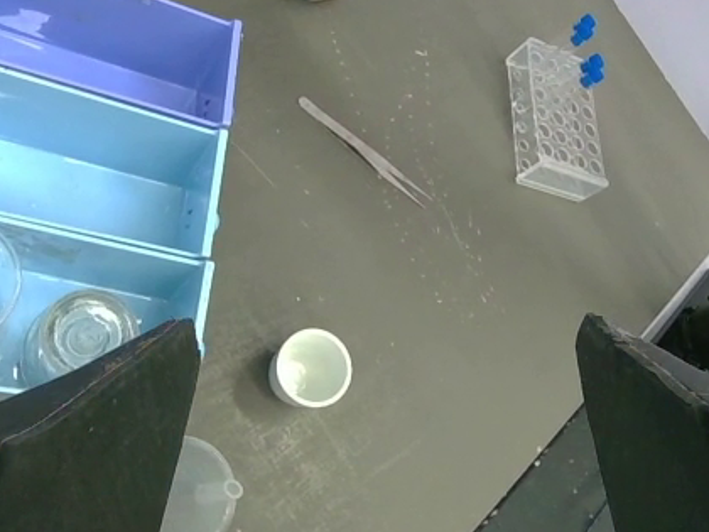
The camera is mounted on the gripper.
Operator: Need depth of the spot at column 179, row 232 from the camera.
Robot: Its depth is about 39.2 cm.
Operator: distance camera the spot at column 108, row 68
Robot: Somewhere near 41.9 cm.
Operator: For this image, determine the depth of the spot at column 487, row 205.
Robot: Its depth is about 53.9 cm.
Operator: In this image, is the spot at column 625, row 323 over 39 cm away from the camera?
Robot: Yes.
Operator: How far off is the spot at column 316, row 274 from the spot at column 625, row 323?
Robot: Roughly 29.9 cm in a straight line.
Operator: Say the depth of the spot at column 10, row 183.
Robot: That's 36.9 cm.
